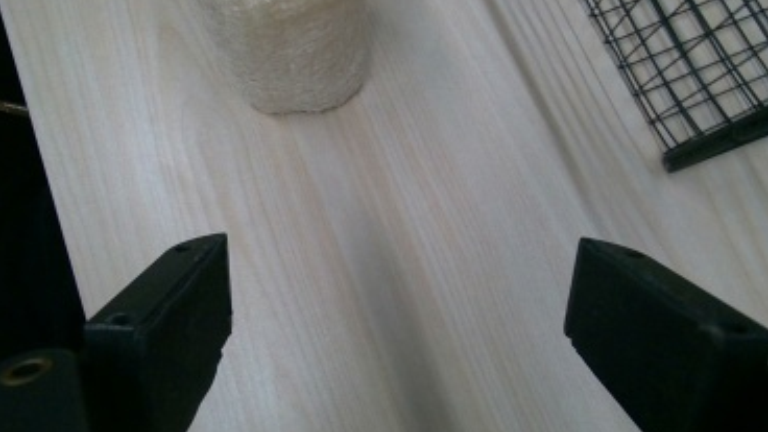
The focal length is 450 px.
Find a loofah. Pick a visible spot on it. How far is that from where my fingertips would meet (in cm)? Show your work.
Where the fingertips would meet: pixel (389, 260), depth ~ 11.2 cm
Loofah: pixel (284, 19), depth ~ 12.9 cm
Ahead = object depth - fingertip depth = 12.9 - 11.2 = 1.7 cm
Right of the fingertips ~ -2.9 cm
Down from the fingertips ~ -6.7 cm
Straight-line distance = sqrt(ahead**2 + right**2 + down**2) = sqrt(1.7**2 + (-2.9)**2 + (-6.7)**2) = 7.5 cm
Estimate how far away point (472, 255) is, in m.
0.179
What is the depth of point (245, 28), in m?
0.131
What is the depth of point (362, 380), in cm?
17.4
